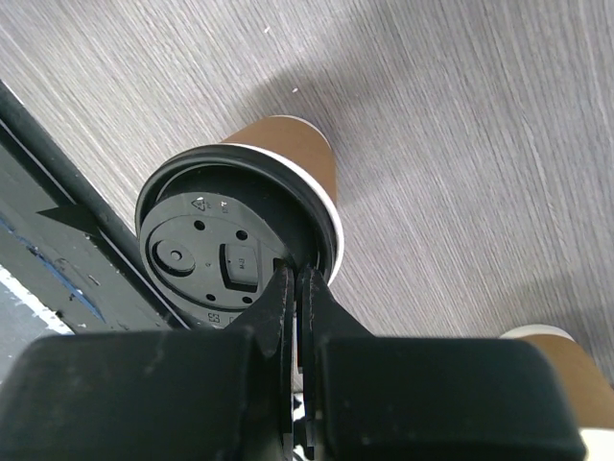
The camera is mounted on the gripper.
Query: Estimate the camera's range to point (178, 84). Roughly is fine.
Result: about 23 centimetres
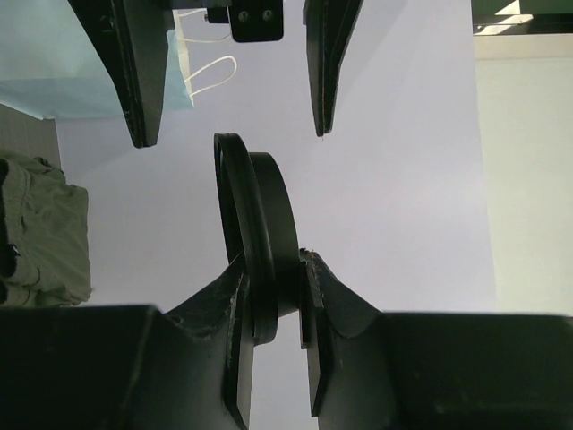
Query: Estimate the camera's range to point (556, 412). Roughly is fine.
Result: about 3 centimetres
